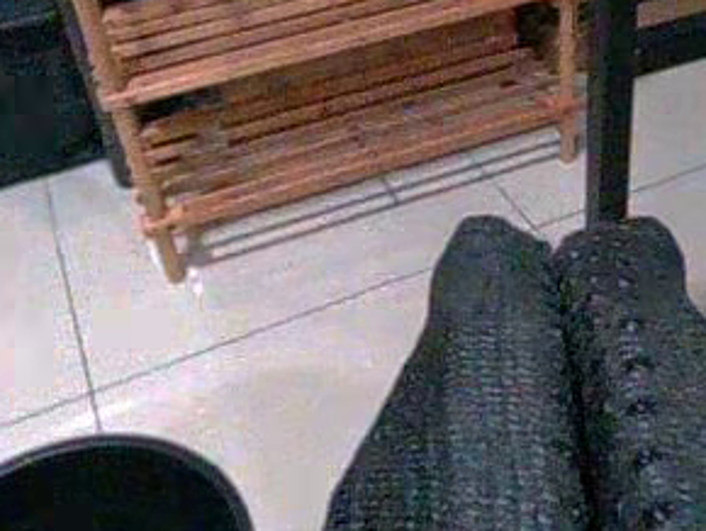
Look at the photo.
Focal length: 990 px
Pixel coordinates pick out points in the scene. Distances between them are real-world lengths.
Point (463, 127) from point (49, 232), distance?
Roughly 21.4 in.
Can you tell me whether point (463, 127) or point (422, 427) is closer to the camera?
Point (422, 427).
Can you tell me which is farther away, point (191, 49) or point (49, 232)?
Point (49, 232).
Estimate how far from the lens point (113, 13) is.
Roughly 47.5 in.
Not the pixel distance, the real one: how far is point (113, 13) from point (171, 47)?
Roughly 4.7 in.
